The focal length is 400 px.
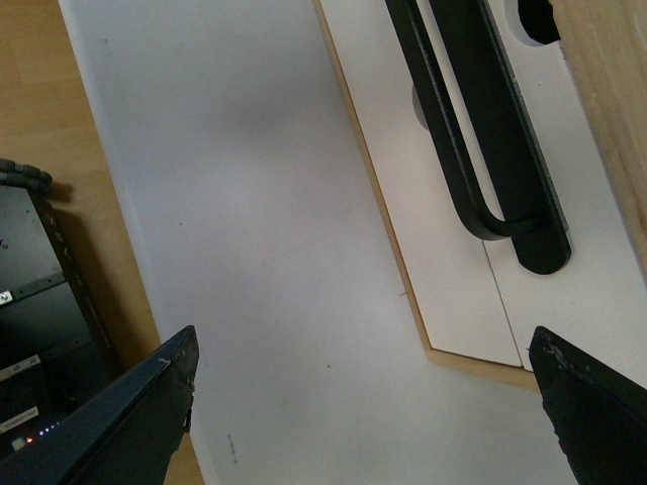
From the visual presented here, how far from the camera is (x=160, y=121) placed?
0.996 ft

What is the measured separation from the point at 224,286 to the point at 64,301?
2.146 feet

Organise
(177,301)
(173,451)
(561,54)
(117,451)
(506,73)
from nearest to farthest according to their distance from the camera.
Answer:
(117,451) < (173,451) < (561,54) < (506,73) < (177,301)

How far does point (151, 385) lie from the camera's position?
0.077m

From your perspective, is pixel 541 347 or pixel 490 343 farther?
pixel 490 343

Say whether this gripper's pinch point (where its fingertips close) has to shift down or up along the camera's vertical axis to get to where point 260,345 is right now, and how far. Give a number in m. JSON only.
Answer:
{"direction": "down", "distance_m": 0.050}

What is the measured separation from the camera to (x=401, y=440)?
316 millimetres

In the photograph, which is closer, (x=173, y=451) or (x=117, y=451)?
(x=117, y=451)

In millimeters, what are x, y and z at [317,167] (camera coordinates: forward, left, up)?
(330, 5, 66)

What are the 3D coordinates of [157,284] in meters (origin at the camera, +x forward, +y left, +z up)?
(0.287, 0.119, -0.027)

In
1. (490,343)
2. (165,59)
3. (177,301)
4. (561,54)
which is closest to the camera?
(561,54)

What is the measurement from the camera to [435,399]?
32.8 centimetres

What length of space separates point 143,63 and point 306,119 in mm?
133

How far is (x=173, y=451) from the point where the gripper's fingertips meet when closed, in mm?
48

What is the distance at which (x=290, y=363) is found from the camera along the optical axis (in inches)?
11.95

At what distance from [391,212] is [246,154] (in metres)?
0.124

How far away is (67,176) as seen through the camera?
0.949m

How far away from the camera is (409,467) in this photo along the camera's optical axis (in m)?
0.315

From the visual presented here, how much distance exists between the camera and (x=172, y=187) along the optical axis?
29.9 centimetres

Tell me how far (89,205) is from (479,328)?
976mm

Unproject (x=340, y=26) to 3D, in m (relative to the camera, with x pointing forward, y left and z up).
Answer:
(0.317, -0.013, 0.175)

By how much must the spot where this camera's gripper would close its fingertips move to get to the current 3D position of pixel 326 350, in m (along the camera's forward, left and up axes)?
(0.211, 0.006, -0.057)

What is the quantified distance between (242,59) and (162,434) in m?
0.314

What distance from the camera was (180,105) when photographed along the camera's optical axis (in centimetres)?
30.9

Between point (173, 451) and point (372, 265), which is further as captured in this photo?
point (372, 265)

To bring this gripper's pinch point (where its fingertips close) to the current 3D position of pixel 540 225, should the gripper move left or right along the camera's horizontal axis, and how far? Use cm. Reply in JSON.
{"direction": "right", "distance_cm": 8.5}

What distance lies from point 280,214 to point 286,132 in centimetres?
6.9
